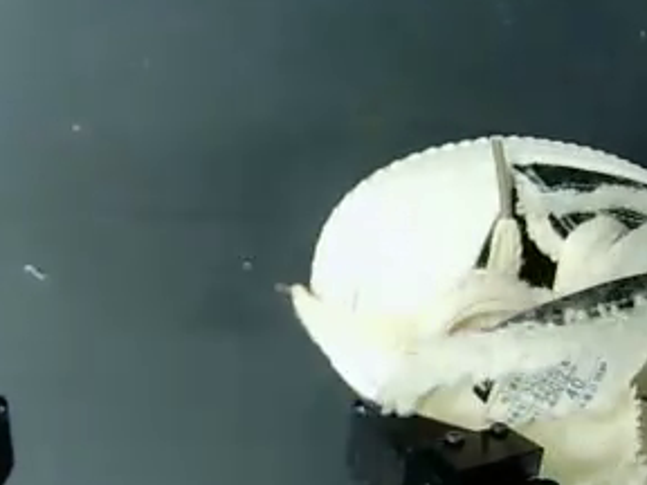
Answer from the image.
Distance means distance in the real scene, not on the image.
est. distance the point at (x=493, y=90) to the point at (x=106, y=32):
17.1 cm
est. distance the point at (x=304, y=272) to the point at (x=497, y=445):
11.7 cm
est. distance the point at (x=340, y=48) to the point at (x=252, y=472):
18.4 cm
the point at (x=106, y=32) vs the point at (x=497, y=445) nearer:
the point at (x=497, y=445)
